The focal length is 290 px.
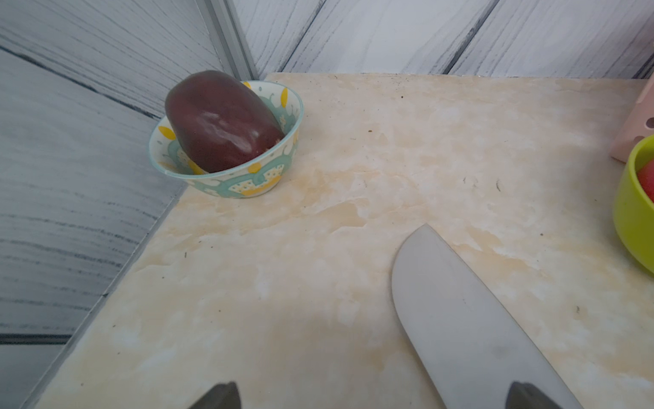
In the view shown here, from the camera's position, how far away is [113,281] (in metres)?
0.288

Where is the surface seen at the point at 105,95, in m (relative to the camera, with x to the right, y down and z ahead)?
(-0.192, -0.088, 0.290)

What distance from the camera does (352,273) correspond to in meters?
0.196

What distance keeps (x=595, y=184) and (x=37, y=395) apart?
17.29 inches

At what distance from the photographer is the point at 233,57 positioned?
41.5cm

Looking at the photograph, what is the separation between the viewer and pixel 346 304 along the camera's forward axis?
18.2 cm

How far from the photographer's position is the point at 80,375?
0.185 meters

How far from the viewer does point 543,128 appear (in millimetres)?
261

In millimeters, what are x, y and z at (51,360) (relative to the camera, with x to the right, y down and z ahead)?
(-213, 114, 246)

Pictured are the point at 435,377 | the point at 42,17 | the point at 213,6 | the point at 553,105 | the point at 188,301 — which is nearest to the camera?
the point at 435,377

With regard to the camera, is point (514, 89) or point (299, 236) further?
point (514, 89)

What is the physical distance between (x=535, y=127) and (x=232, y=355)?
0.317 m

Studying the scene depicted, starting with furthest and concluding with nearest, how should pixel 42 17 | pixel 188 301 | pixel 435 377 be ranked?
pixel 42 17
pixel 188 301
pixel 435 377

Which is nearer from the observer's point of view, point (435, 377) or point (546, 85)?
point (435, 377)

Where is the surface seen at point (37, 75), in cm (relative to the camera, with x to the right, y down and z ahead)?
(-20.8, -8.6, 24.8)

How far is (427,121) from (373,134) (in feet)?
0.193

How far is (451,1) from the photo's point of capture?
1.058 ft

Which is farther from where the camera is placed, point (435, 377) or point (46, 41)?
point (46, 41)

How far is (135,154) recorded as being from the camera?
314 millimetres

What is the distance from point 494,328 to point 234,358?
156 millimetres

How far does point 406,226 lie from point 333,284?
0.070 m

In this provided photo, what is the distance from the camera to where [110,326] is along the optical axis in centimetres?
20.3

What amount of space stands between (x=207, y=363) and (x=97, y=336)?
0.263 feet
